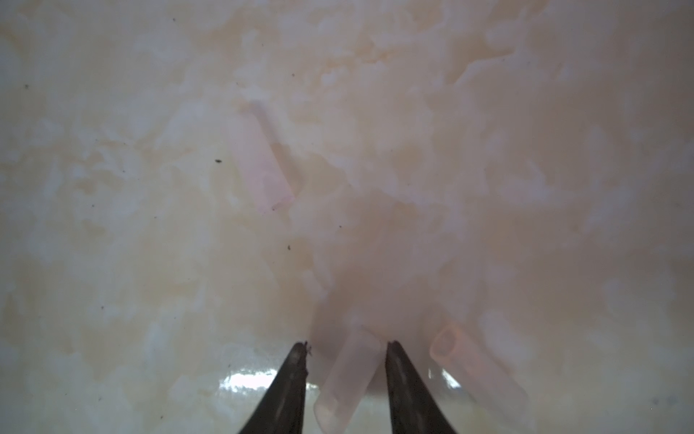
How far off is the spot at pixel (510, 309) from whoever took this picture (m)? 0.099 metres.
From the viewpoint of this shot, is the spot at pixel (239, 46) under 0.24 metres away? Yes.
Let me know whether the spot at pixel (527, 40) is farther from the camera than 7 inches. No.
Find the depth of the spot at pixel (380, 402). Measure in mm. 104 millimetres.
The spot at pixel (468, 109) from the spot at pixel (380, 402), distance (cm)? 12.0 centimetres.
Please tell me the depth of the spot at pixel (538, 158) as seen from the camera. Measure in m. 0.097 metres.
